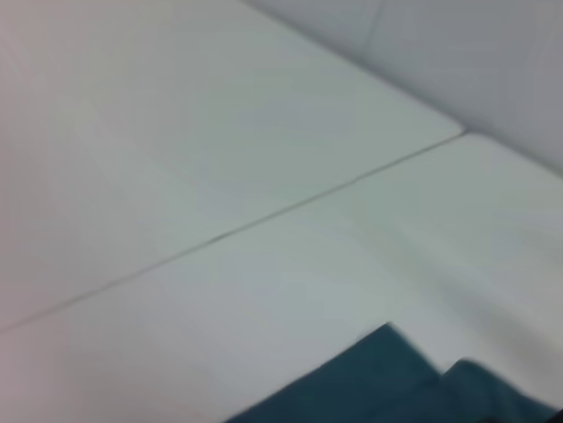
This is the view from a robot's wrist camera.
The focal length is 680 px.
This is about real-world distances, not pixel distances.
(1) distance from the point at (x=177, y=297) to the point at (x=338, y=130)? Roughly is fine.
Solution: 368 millimetres
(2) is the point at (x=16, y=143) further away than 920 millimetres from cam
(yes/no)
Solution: No
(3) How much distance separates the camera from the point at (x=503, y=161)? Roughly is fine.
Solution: 847 millimetres
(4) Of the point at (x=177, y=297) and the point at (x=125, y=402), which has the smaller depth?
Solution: The point at (x=125, y=402)
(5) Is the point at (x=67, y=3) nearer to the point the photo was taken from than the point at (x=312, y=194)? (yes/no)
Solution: No
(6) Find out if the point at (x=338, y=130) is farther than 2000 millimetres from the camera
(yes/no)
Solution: No
